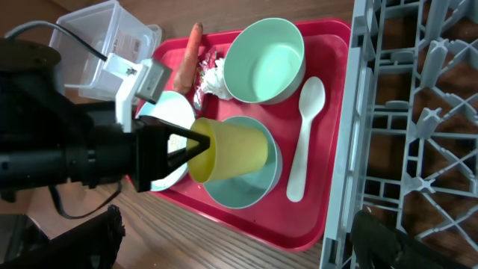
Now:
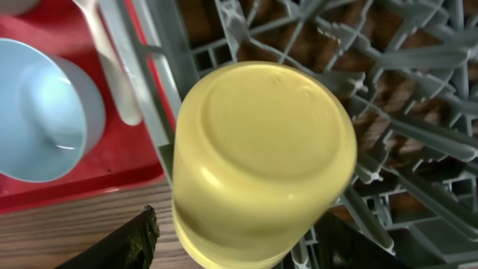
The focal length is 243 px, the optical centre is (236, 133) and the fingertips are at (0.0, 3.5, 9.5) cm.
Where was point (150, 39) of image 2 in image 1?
[350, 163]
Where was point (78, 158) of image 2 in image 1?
[253, 202]
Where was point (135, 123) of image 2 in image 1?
[295, 201]
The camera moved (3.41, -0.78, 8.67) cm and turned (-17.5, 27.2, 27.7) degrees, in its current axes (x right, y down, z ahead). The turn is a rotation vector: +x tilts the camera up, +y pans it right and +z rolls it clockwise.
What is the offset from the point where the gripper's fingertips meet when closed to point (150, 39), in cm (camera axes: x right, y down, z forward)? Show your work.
Match in image 1: (350, 163)
Lens distortion: small
Without the rotation = (350, 163) rotated by (17.5, -27.2, -27.7) degrees = (215, 64)
Disparity in x = 215 - 150 = 65 px
Pixels from centre = 215 - 236 = -21 px
Depth = (focal length * move right - pixels from centre * move ahead) / disparity = (243 * 3.41 - (-21) * 8.67) / 65 = (828.63 - (-182.07)) / 65 = 1010.7 / 65 = 15.5 cm
Right of the camera = (x - centre x) * depth / focal length = (150 - 236) * 15.5 / 243 = -5.5 cm
Down from the camera = (y - centre y) * depth / focal length = (39 - 133) * 15.5 / 243 = -6.0 cm
From the fingertips = (right, down, depth) - fingertips = (-5.5, -6.0, 15.5) - (0.0, 3.5, 9.5) = (-5.5, -9.5, 6.0) cm
Would the fingertips close on that exact spot? no
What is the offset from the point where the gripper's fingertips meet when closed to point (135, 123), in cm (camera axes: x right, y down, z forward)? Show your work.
Match in image 1: (295, 201)
Lens distortion: small
Without the rotation = (295, 201) rotated by (17.5, -27.2, -27.7) degrees = (187, 120)
Disparity in x = 187 - 135 = 52 px
Pixels from centre = 187 - 236 = -49 px
Depth = (focal length * move right - pixels from centre * move ahead) / disparity = (243 * 3.41 - (-49) * 8.67) / 52 = (828.63 - (-424.83)) / 52 = 1253.46 / 52 = 24.1 cm
Right of the camera = (x - centre x) * depth / focal length = (135 - 236) * 24.1 / 243 = -10.0 cm
Down from the camera = (y - centre y) * depth / focal length = (123 - 133) * 24.1 / 243 = -1.0 cm
From the fingertips = (right, down, depth) - fingertips = (-10.0, -1.0, 24.1) - (0.0, 3.5, 9.5) = (-10.0, -4.5, 14.6) cm
Would the fingertips close on that exact spot? no
